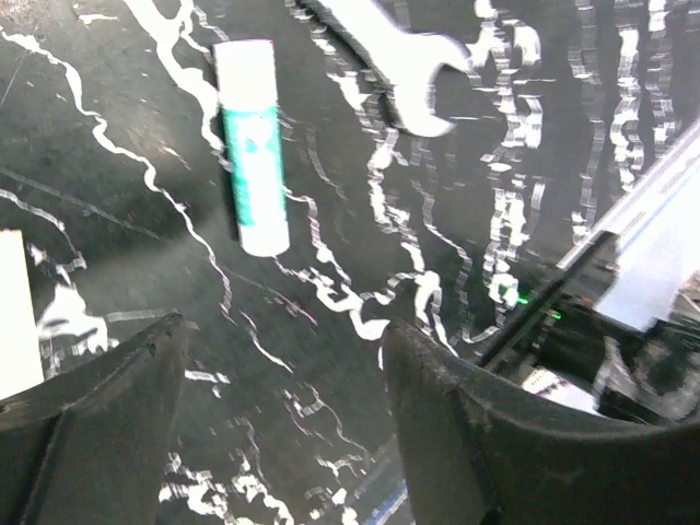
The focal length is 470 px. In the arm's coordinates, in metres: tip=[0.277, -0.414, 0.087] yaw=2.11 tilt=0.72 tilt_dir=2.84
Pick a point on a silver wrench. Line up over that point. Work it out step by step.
Silver wrench: pixel (405, 77)
Going straight down, the gripper lands at: (195, 252)
Offset right in the picture ≈ 0.104 m
Offset up in the picture ≈ 0.068 m
Picture right, in the arm's axes = (cos(yaw), sin(yaw)) = (cos(2.11), sin(2.11)) = (-0.513, 0.858)
Picture up, in the arm's axes = (-sin(yaw), cos(yaw)) = (-0.858, -0.513)
Move = offset right · picture right + offset up · picture up = 0.104 · (-0.513, 0.858) + 0.068 · (-0.858, -0.513) = (-0.112, 0.054) m
Target = tip + move = (0.277, -0.414) + (-0.112, 0.054) = (0.165, -0.360) m
Length of the move = √((-0.112)² + 0.054²) = 0.124 m
Lined up before the move (within 0.02 m)? 0.124 ≥ 0.02, so no
